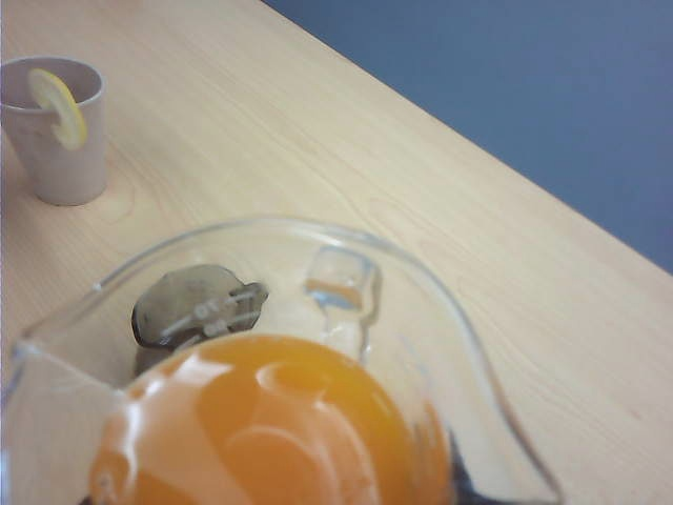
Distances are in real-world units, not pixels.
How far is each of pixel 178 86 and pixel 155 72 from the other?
37mm

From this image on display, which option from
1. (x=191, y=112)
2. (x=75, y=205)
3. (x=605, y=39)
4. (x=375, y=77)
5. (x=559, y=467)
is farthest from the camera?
(x=375, y=77)

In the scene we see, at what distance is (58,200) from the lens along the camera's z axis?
378 millimetres

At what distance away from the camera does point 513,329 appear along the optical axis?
0.396m

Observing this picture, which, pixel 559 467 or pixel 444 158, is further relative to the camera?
pixel 444 158

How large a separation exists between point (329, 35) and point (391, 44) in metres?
0.113

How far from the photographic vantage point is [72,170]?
1.184ft

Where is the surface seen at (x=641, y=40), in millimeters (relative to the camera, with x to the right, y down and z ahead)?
(264, -185, 421)

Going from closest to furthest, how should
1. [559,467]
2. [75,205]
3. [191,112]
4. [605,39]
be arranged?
1. [559,467]
2. [75,205]
3. [605,39]
4. [191,112]

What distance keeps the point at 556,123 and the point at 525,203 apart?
0.289 feet

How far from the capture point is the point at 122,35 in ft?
1.926

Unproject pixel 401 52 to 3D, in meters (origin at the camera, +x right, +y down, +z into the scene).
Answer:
(0.074, -0.250, 0.603)

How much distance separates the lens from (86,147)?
1.156 ft

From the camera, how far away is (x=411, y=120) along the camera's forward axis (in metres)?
0.595

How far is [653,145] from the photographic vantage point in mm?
450

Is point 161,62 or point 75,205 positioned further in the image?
point 161,62

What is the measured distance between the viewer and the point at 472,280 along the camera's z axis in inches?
16.73

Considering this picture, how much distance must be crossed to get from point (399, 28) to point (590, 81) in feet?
0.779

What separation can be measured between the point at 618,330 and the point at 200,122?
44.7 centimetres

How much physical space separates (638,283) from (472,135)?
0.801 ft

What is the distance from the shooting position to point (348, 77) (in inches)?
25.05

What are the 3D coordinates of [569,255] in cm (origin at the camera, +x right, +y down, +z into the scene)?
(22.6, 0.4, 47.9)

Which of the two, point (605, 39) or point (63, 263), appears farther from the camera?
point (605, 39)
